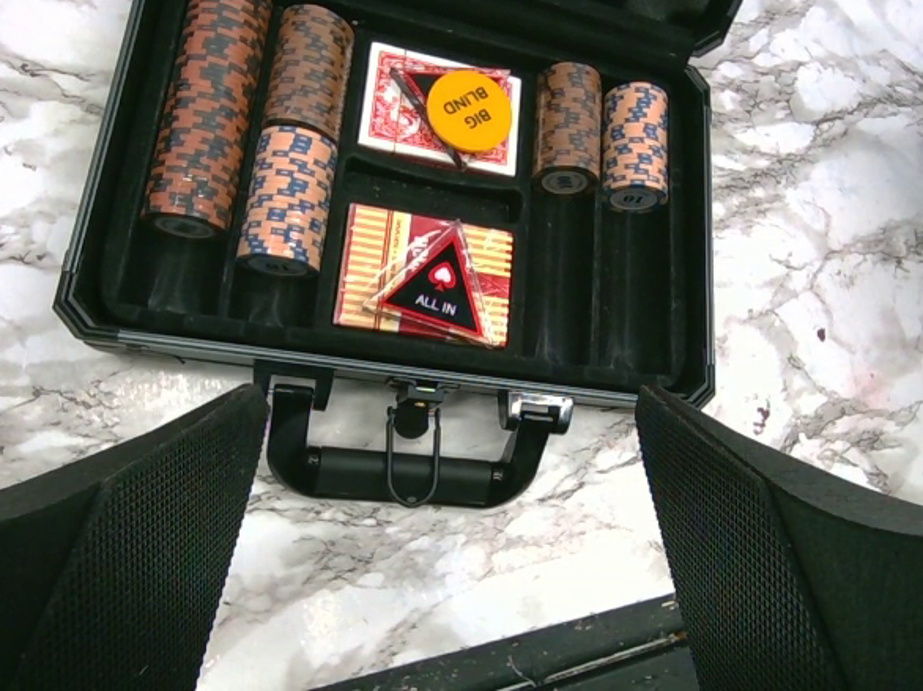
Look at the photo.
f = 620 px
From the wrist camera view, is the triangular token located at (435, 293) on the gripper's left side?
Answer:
Yep
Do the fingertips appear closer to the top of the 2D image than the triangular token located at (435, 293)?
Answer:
Nope
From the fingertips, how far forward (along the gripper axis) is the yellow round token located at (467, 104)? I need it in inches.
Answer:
9.0 in
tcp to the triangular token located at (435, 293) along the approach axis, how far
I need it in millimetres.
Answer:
133 mm
